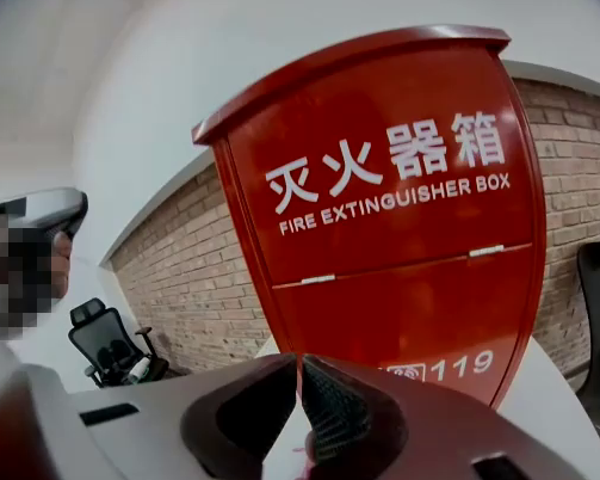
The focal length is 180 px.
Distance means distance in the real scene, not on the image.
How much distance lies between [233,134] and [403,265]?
8.75 inches

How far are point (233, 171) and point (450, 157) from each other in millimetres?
211

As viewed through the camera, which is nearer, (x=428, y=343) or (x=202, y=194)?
(x=428, y=343)

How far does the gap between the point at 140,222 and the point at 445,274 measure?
4.325 ft

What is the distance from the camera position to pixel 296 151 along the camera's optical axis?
0.539 feet

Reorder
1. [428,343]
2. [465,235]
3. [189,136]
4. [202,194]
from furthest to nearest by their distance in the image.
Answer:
1. [202,194]
2. [189,136]
3. [428,343]
4. [465,235]

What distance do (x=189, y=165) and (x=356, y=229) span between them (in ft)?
2.108

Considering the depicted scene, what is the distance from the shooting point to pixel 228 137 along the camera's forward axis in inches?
7.39

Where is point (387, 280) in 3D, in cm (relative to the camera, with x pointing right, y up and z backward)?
(8.3, -3.6, -15.8)

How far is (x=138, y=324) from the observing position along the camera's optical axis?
4.871 ft

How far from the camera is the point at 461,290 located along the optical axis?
0.133 metres

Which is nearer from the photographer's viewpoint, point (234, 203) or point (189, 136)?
point (234, 203)

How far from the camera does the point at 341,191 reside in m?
0.157

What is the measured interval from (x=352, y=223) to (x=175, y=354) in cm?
194.8

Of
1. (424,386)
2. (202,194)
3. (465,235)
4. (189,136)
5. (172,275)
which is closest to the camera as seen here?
(424,386)

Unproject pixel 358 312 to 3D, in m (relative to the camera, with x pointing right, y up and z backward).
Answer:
(0.062, -0.075, -0.175)

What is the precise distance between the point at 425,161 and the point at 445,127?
35 mm

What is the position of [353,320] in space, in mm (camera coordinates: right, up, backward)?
(59, -87, -179)

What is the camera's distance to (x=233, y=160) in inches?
7.58

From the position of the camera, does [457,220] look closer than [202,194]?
Yes

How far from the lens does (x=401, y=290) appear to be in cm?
15.5

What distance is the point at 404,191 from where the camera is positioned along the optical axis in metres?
0.138

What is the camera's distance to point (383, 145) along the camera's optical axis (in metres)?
0.137
